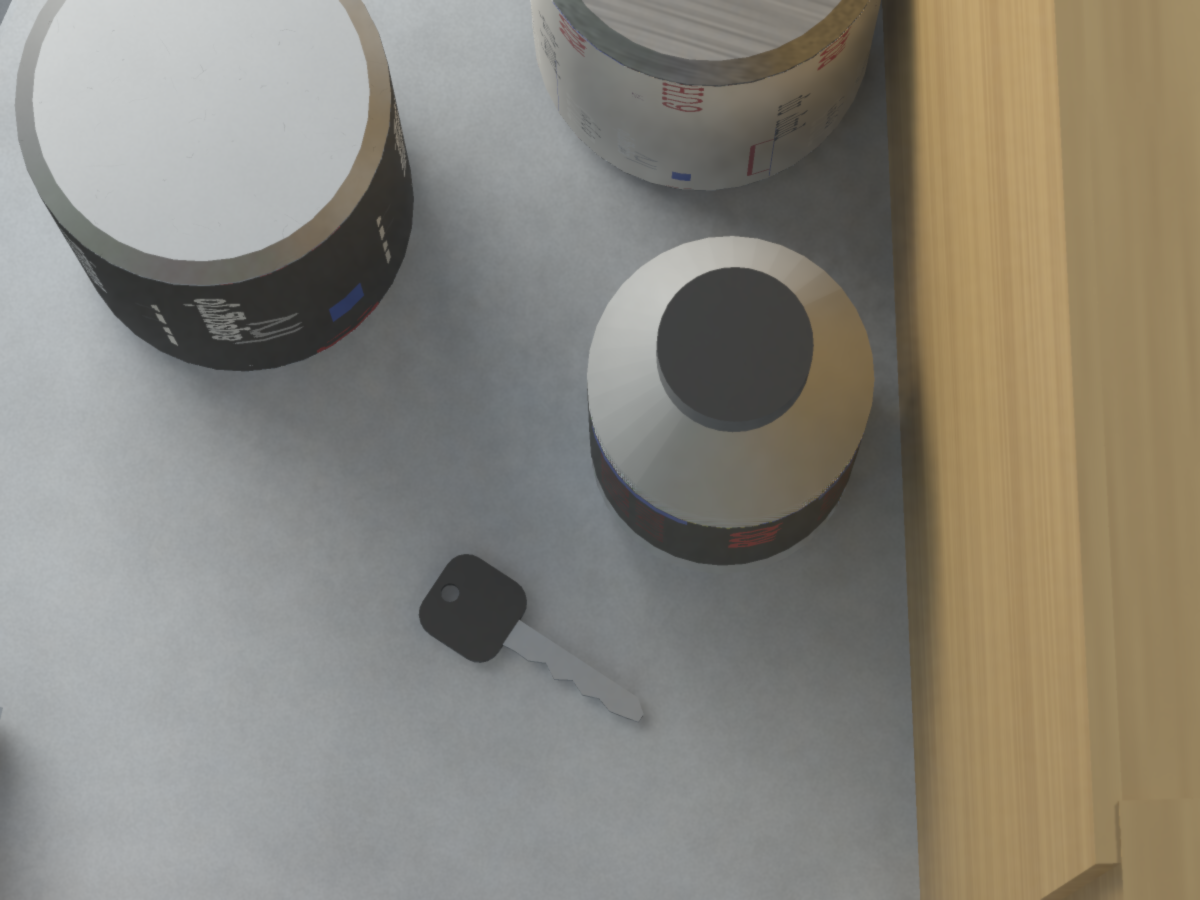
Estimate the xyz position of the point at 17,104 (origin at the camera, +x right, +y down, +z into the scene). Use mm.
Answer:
(-114, -68, 934)

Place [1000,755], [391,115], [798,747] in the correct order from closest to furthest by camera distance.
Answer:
[1000,755]
[391,115]
[798,747]

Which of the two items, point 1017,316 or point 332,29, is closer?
point 1017,316

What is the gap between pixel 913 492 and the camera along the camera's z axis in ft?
3.261

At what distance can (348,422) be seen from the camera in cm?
103.2

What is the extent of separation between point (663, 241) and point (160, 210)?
149mm

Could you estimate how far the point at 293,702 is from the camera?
1.023m

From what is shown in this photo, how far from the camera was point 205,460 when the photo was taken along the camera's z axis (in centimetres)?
103.1

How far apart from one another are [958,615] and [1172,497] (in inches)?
9.03

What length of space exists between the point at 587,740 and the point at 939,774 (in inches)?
4.12

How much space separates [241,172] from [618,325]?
0.080 metres

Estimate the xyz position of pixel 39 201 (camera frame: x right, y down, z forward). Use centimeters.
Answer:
(-12.3, -5.4, 103.9)

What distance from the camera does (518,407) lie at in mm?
1032

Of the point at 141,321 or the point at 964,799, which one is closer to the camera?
the point at 964,799

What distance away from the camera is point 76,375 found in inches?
40.69

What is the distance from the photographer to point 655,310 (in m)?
0.930

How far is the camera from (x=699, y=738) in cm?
102.1
